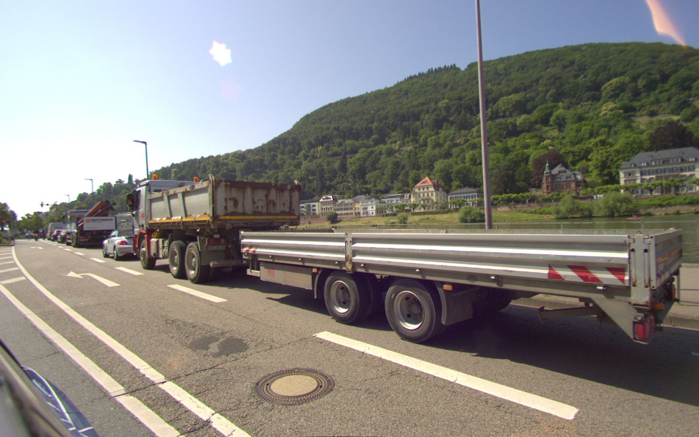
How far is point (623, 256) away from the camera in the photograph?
2899mm

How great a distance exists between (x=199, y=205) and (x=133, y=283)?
3.18 metres

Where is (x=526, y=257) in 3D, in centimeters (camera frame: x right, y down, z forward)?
(171, 36, 339)

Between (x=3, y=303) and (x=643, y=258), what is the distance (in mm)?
10567

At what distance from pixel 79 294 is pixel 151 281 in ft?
6.87

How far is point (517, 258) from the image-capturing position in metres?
3.52

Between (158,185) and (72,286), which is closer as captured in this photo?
(72,286)

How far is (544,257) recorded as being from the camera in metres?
3.30

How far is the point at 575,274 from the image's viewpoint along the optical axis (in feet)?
10.6

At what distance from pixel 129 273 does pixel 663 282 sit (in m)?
13.7

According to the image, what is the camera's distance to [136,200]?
13.7 meters

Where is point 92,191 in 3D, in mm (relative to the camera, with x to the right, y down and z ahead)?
(-30593, -3015, 44211)

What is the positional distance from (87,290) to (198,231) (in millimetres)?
3039

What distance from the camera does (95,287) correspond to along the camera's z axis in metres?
9.35

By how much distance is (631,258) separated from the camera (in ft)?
9.36

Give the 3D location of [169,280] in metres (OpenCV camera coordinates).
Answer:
(-4.91, 1.75, 10.23)

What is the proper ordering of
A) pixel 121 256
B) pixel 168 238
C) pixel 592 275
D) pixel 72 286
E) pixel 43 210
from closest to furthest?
pixel 592 275, pixel 72 286, pixel 168 238, pixel 121 256, pixel 43 210

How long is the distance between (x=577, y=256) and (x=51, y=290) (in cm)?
1121

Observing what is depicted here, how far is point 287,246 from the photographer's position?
6.24m

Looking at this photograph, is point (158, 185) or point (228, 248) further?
point (158, 185)

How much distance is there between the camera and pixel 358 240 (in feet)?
28.0

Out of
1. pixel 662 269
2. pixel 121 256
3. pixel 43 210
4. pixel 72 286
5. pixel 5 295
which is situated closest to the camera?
pixel 662 269

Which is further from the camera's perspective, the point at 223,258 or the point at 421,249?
the point at 223,258
